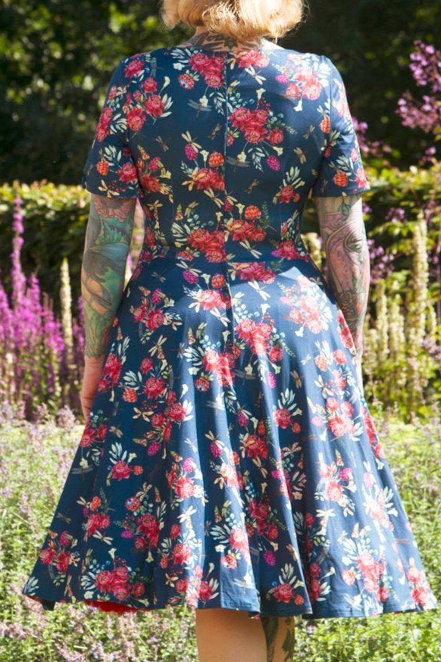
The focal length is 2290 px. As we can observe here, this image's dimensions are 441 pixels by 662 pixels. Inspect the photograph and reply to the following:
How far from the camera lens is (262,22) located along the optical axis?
495 cm

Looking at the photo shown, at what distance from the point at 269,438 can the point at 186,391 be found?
0.20 metres

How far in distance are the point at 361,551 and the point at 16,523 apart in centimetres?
285

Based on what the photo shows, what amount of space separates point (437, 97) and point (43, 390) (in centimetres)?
1783

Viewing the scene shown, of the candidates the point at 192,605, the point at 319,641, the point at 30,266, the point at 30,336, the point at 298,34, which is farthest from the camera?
the point at 298,34

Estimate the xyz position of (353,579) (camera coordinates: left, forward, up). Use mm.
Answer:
(-278, 4792, -519)

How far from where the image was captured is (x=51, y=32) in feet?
117

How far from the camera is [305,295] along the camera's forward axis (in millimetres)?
5017

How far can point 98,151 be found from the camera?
16.4ft

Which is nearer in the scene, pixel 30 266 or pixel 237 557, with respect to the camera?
pixel 237 557

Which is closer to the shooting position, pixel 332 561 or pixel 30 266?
pixel 332 561

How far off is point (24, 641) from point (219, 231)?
6.74 ft

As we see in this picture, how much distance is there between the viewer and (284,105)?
195 inches

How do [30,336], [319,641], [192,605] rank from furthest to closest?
[30,336] > [319,641] > [192,605]

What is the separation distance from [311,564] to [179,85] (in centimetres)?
106

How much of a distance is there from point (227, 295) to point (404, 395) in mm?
6900

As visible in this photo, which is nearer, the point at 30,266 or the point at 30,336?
the point at 30,336

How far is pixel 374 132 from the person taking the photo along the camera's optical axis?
110 feet

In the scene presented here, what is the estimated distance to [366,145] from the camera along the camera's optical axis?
514 inches

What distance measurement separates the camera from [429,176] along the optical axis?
14.1 meters

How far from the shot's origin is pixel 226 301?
16.0ft

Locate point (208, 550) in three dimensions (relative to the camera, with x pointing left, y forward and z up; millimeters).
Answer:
(24, 4656, -445)

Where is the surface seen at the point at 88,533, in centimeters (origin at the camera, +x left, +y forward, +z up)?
(28, 480, -42)
